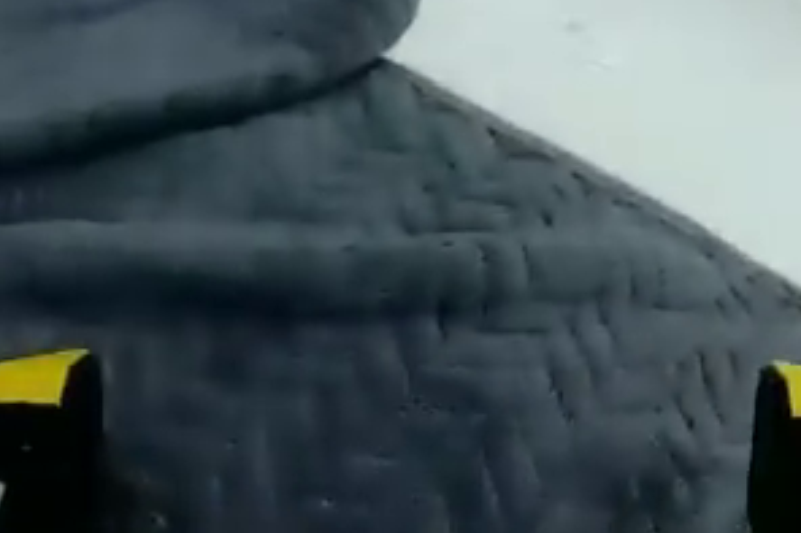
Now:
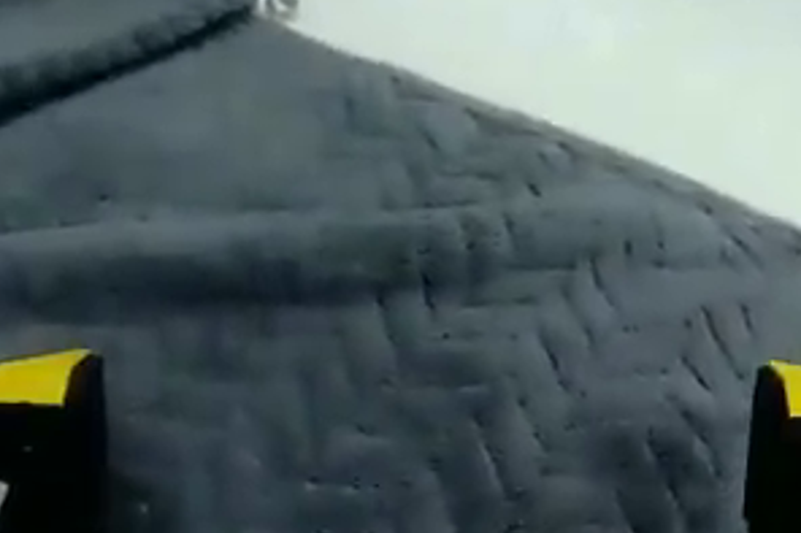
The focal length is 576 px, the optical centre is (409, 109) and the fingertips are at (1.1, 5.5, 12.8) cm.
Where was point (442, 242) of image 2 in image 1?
[461, 272]
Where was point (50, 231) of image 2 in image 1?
[62, 224]
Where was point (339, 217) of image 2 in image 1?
[359, 236]
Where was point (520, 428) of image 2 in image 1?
[522, 457]
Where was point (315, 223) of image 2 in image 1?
[336, 241]
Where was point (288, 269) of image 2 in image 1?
[305, 285]
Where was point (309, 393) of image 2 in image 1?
[322, 410]
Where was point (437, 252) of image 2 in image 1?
[455, 283]
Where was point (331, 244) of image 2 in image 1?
[351, 264]
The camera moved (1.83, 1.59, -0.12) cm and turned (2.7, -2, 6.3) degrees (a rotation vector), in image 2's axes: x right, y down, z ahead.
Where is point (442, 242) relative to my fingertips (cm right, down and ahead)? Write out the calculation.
In image 1: (461, 272)
Lens distortion: small
With the camera's turn undone = (461, 272) rotated by (-2.7, 2, -6.3) degrees = (502, 294)
Parallax in x = 502 − 442 = 60 px
Pixels from centre = 502 − 409 = 93 px
Depth = (focal length × move right − pixels from centre × move ahead) / parallax = (576 × 1.83 − 93 × (-0.12)) / 60 = (1054.08 − (-11.16)) / 60 = 1065.24 / 60 = 17.8 cm
Right of the camera = (x − centre x) × depth / focal length = (442 − 409) × 17.8 / 576 = 1.0 cm
Down from the camera = (y − centre y) × depth / focal length = (242 − 109) × 17.8 / 576 = 4.1 cm
From the fingertips = (right, down, depth) − fingertips = (1.0, 4.1, 17.8) − (1.1, 5.5, 12.8) = (-0.1, -1.4, 5.0) cm
Would closing now pinch that exact spot? no
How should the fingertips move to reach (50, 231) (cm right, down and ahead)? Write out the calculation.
In image 1: (62, 224)
Lens distortion: large, but it mostly cancels out here
With the camera's turn undone = (62, 224) rotated by (-2.7, 2, -6.3) degrees = (101, 286)
Parallax in y = 286 − 231 = 55 px
Pixels from centre = 286 − 109 = 177 px
Depth = (focal length × move down − pixels from centre × move ahead) / parallax = (576 × 1.59 − 177 × (-0.12)) / 55 = (915.84 − (-21.24)) / 55 = 937.08 / 55 = 17.0 cm
Right of the camera ≈ -12.6 cm
Down from the camera ≈ 4.3 cm
From the fingertips = (right, down, depth) − fingertips = (-12.6, 4.3, 17.0) − (1.1, 5.5, 12.8) = (-13.7, -1.2, 4.2) cm
Would closing now pinch that exact spot? no
